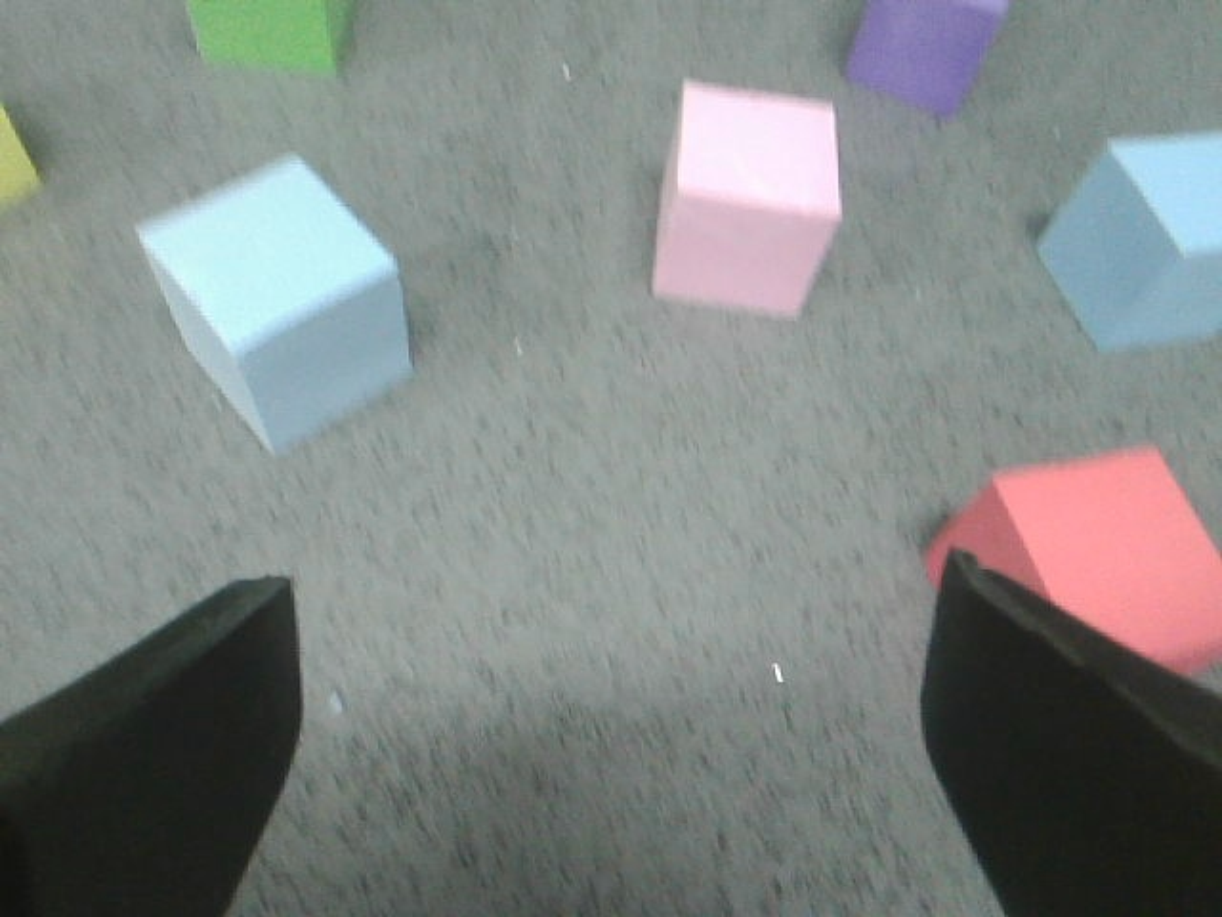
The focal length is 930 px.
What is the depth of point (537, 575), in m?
0.321
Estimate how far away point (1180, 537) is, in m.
0.286
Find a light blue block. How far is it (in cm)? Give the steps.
Pixel: (281, 291)
Edge pixels: (222, 188), (353, 408)
Size in the image = √((353 − 222)² + (408 − 188)²) = 256 px
True size ≈ 8.7 cm
Distance from the camera = focal length × true size / size in the image = 930 × 8.7 / 256 = 31.6 cm
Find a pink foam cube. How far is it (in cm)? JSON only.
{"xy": [1100, 533], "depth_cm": 28.4}
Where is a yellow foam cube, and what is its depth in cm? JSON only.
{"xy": [20, 180], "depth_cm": 38.4}
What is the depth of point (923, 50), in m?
0.457
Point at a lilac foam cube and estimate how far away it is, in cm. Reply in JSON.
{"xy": [919, 48], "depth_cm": 45.8}
